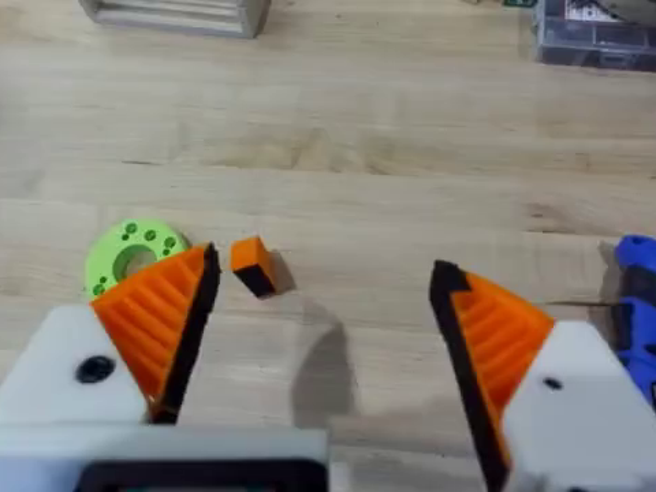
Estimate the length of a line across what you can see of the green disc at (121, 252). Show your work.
Real span ≈ 7.9 cm
Opposite edges: (85, 272), (169, 227)
Apparent span = √((169 − 85)² + (272 − 227)²) = 95 px
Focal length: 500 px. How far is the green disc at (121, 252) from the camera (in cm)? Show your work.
Distance = focal length × real span / apparent span = 500 × 7.9 / 95 = 41.6 cm
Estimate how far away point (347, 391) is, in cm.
38.6
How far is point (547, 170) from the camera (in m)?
0.433
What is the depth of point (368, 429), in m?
0.376
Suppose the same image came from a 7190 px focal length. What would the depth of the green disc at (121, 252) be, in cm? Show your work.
Distance = focal length × real span / apparent span = 7190 × 7.9 / 95 = 597.9 cm
